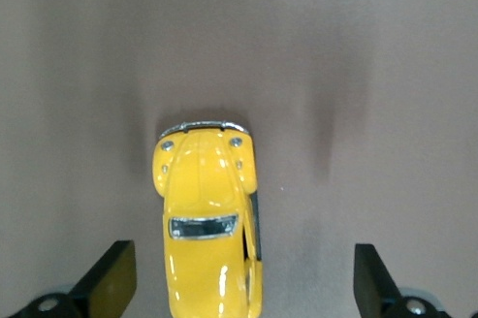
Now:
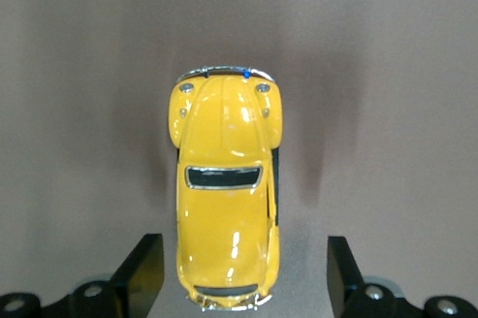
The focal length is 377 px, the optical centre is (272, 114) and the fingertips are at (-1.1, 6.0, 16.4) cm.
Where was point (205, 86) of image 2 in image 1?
[183, 143]
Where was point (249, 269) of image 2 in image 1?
[231, 307]
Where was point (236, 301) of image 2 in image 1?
out of view
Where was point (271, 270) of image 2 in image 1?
[255, 303]
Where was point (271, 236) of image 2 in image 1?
[252, 274]
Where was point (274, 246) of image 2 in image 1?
[256, 281]
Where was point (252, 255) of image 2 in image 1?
[233, 294]
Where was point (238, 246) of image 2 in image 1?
[220, 287]
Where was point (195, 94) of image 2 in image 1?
[175, 151]
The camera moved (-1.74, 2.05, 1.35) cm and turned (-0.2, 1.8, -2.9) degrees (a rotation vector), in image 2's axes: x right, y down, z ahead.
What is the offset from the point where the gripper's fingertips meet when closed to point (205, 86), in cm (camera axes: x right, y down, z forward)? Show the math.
In image 1: (183, 143)
Lens distortion: small
With the camera's turn undone = (183, 143) rotated by (0.2, -1.8, 2.9) degrees = (169, 137)
Parallax in y = 137 − 86 = 51 px
Pixels from centre = 137 − 114 = 23 px
Depth = (focal length × move down − pixels from centre × move ahead) ÷ parallax = (377 × 2.05 − 23 × 1.35) ÷ 51 = (772.85 − 31.05) ÷ 51 = 741.8 ÷ 51 = 14.5 cm
Right of the camera = (x − centre x) × depth ÷ focal length = (205 − 272) × 14.5 ÷ 377 = -2.6 cm
Down from the camera = (y − centre y) × depth ÷ focal length = (86 − 114) × 14.5 ÷ 377 = -1.1 cm
Offset = (right, down, depth) − fingertips = (-2.6, -1.1, 14.5) − (-1.1, 6.0, 16.4) = (-1.5, -7.1, -1.9) cm
Would the fingertips close on that exact spot? no
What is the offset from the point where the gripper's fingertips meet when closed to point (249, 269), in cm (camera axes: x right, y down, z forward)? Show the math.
In image 1: (231, 307)
Lens distortion: small
With the camera's turn undone = (231, 307) rotated by (0.2, -1.8, 2.9) degrees = (209, 304)
Parallax in x = 209 − 249 = -40 px
Pixels from centre = 209 − 272 = -63 px
Depth = (focal length × move right − pixels from centre × move ahead) ÷ parallax = (377 × (-1.74) − (-63) × 1.35) ÷ (-40) = (-655.98 − (-85.05)) ÷ (-40) = -570.93 ÷ (-40) = 14.3 cm
Right of the camera = (x − centre x) × depth ÷ focal length = (249 − 272) × 14.3 ÷ 377 = -0.9 cm
Down from the camera = (y − centre y) × depth ÷ focal length = (269 − 114) × 14.3 ÷ 377 = 5.9 cm
Offset = (right, down, depth) − fingertips = (-0.9, 5.9, 14.3) − (-1.1, 6.0, 16.4) = (0.2, -0.1, -2.1) cm
Would the fingertips close on that exact spot? yes
